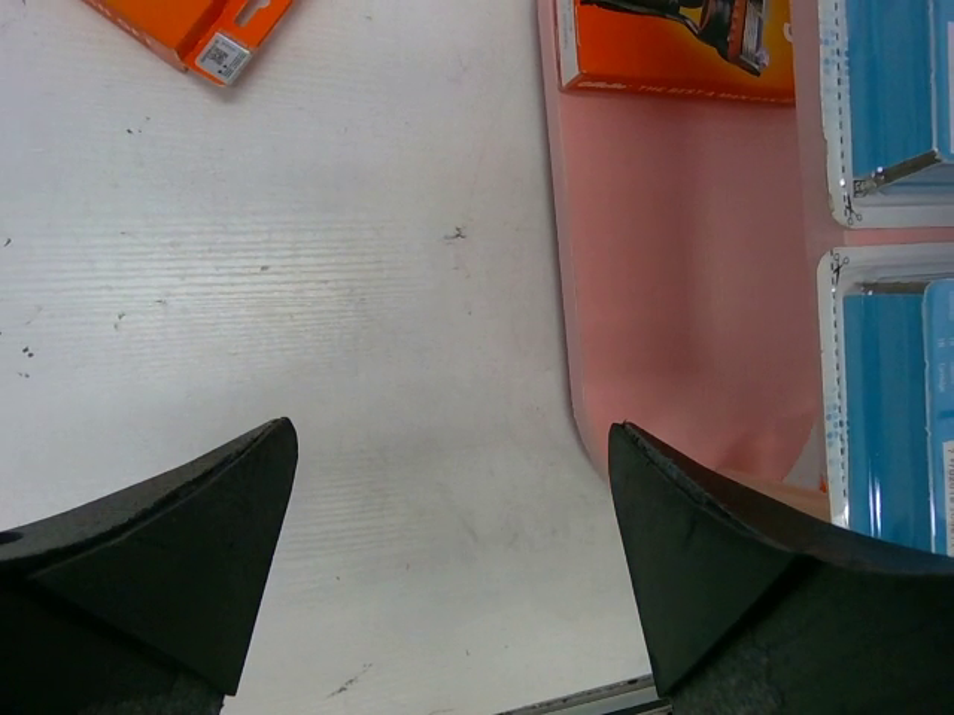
The left/right displacement of the orange razor pack located at x=210, y=37 relative to the tool tip is 12.4 centimetres left.
In the gripper's forward direction, the gap from the tips to the orange razor pack located at x=210, y=37 measures 21.2 centimetres.
